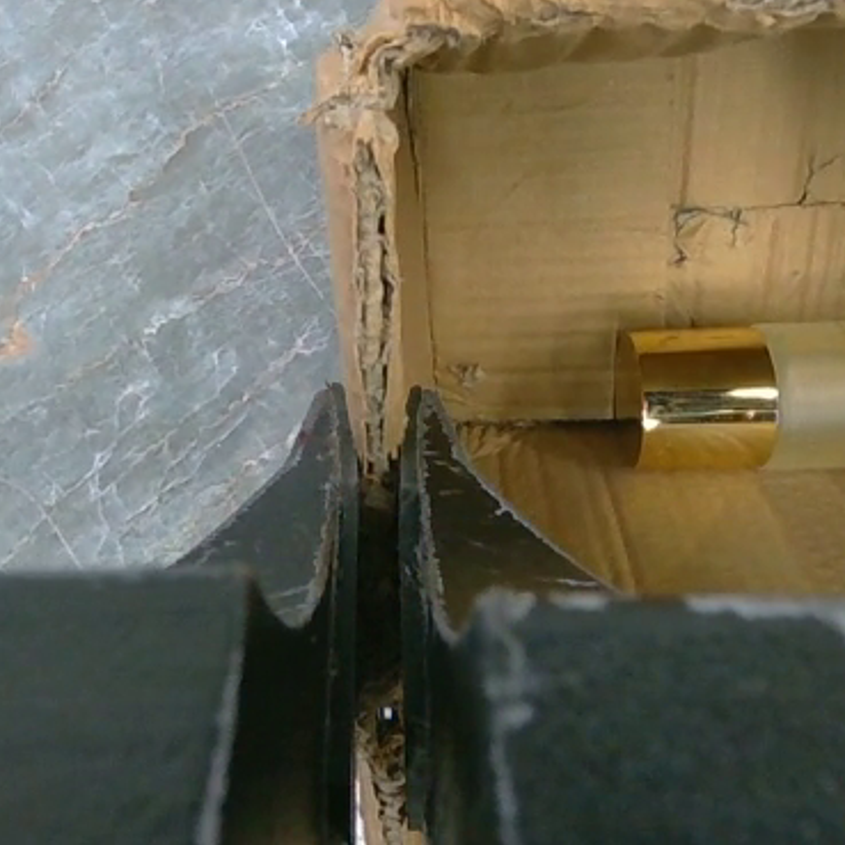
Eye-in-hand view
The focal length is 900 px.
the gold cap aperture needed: 4 centimeters
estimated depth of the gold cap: 25 centimeters
